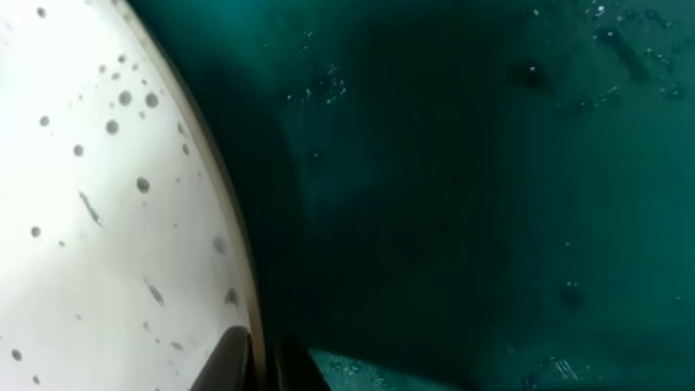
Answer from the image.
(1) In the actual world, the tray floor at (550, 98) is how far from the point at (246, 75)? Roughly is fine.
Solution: about 48 millimetres
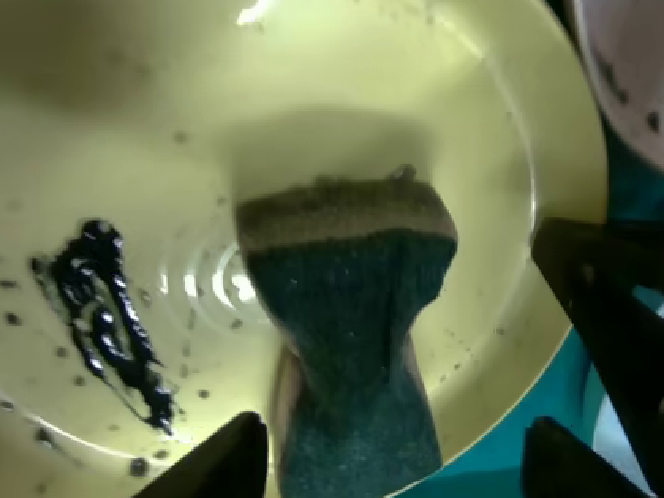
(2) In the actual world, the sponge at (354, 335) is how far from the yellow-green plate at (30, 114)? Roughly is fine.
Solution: about 84 millimetres
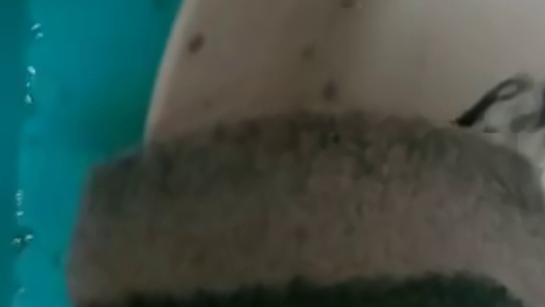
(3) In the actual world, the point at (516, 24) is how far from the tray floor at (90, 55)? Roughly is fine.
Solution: about 64 millimetres
